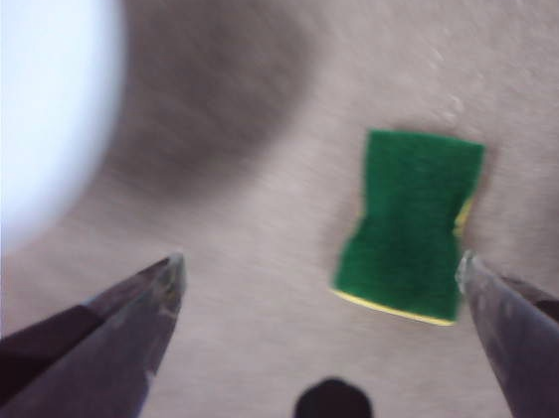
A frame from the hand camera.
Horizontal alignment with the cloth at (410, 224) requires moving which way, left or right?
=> right
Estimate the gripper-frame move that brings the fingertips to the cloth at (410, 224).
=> 4.7 cm to the right, 4.1 cm down, 10.5 cm forward
